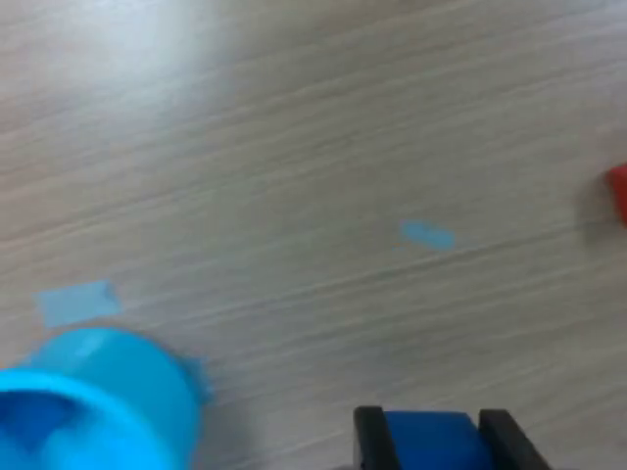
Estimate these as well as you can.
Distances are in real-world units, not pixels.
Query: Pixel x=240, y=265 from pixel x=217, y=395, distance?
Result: ~6.3 cm
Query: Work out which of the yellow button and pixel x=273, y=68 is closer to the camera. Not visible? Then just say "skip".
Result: skip
